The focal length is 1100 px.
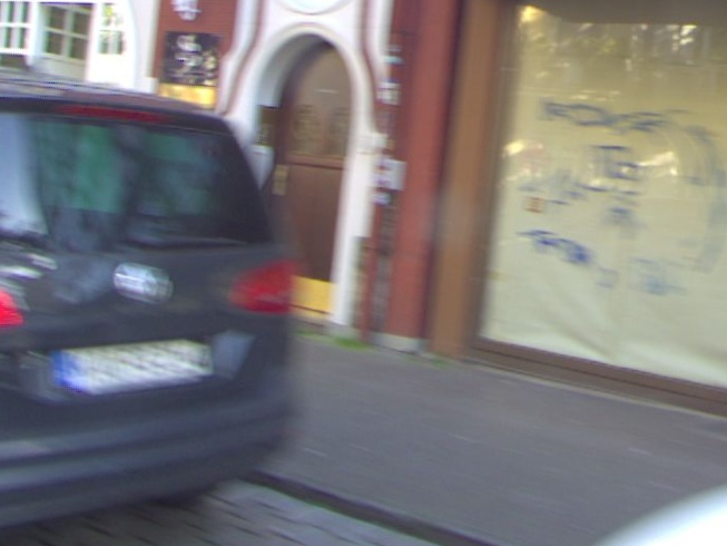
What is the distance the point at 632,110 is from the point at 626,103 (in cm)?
8

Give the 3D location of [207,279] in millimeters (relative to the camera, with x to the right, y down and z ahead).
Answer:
(-516, 19, 3965)

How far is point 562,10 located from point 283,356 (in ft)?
14.8

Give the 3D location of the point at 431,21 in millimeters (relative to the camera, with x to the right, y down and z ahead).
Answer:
(537, -1872, 8515)

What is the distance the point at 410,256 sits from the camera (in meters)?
8.58

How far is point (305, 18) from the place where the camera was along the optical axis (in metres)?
9.45

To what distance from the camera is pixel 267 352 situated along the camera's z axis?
13.8ft

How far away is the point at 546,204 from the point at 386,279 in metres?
1.50

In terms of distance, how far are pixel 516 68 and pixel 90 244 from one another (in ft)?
16.6

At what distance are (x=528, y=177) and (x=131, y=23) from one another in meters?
4.78

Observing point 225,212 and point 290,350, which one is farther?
point 290,350

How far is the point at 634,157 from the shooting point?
7.46 meters

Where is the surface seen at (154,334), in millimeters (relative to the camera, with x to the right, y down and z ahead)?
(-664, 193, 3813)

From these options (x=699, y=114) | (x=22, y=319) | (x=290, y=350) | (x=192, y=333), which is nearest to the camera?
(x=22, y=319)

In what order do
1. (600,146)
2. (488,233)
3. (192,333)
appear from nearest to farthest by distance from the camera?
(192,333) → (600,146) → (488,233)

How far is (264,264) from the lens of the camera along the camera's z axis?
427 centimetres

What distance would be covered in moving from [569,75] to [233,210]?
4.34 m

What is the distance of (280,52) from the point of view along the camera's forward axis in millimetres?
9772

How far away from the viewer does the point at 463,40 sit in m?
8.45

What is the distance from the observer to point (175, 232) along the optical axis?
386 cm

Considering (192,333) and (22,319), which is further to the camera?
(192,333)

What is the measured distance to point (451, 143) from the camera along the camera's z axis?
28.0ft

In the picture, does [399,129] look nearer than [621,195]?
No
